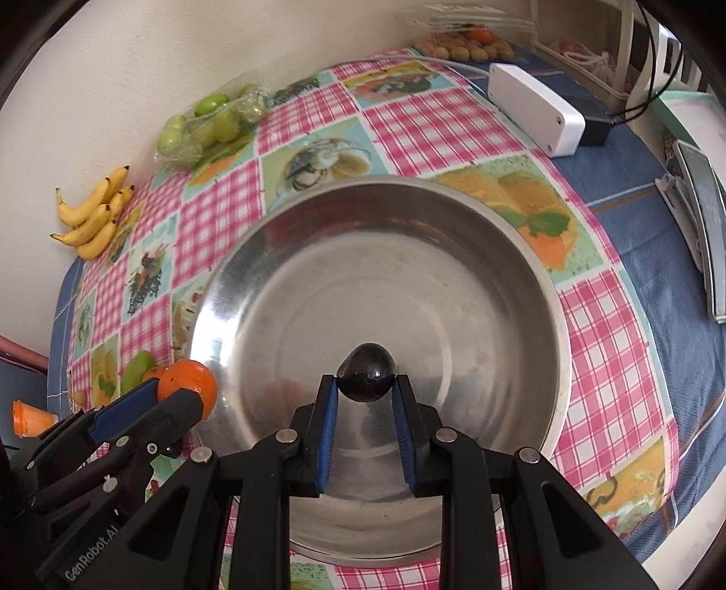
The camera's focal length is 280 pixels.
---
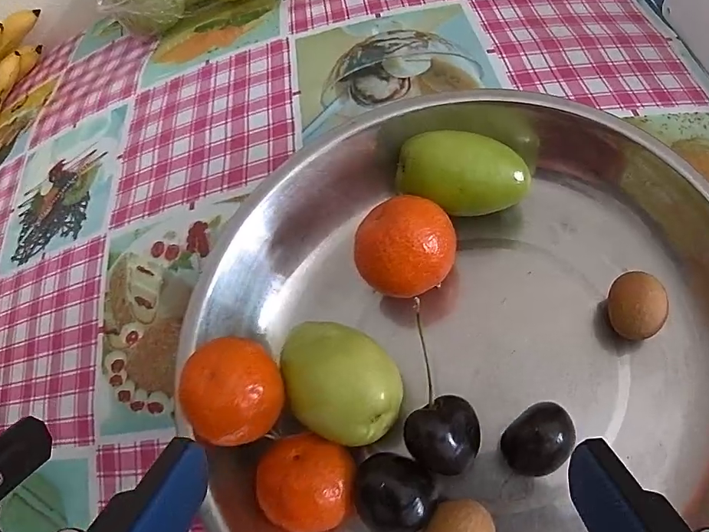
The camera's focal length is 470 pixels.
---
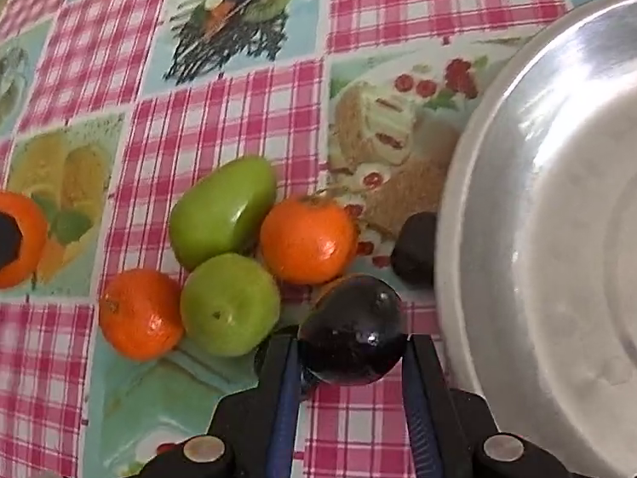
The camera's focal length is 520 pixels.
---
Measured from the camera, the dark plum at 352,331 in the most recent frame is 11.2 cm away.
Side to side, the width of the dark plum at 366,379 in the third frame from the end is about 2.3 cm.
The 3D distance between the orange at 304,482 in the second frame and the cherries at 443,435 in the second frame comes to 4.9 cm.
